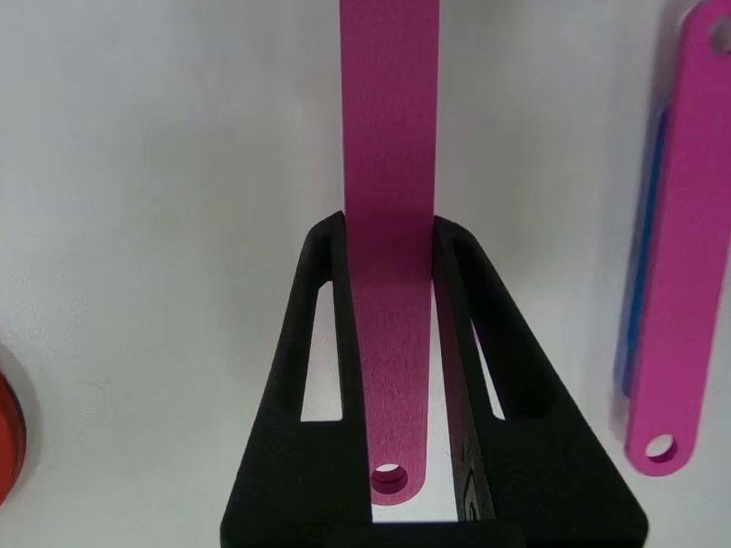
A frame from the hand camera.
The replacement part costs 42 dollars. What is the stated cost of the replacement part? 42 dollars.
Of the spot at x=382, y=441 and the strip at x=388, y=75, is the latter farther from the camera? No.
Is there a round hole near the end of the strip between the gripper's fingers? Yes, that strip has a round hole near its end.
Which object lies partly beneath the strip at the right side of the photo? A blue object.
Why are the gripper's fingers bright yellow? They are black, not yellow.
